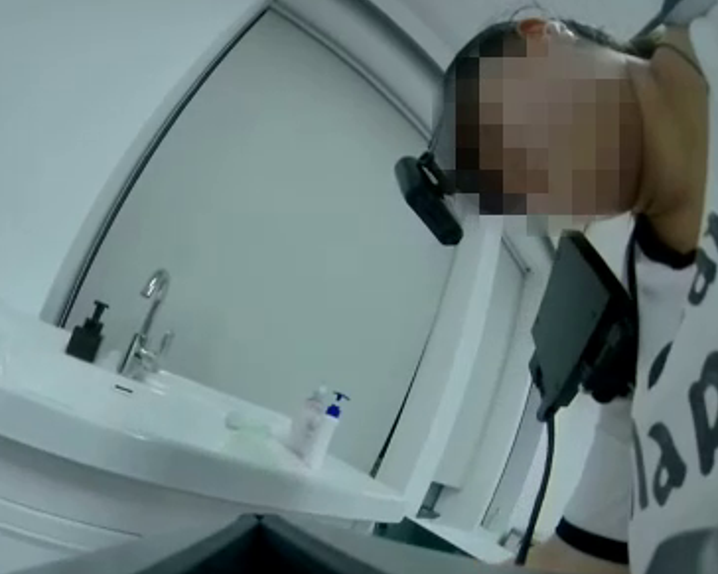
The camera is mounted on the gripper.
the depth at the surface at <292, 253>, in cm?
It's 114.3 cm away.
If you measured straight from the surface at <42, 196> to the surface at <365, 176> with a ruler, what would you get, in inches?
Around 49.3 in.
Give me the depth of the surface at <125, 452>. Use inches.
Depth: 7.6 in.
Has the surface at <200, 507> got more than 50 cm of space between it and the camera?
nope
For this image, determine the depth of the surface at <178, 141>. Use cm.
Close to 90.4 cm.
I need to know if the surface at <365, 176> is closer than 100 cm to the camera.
nope
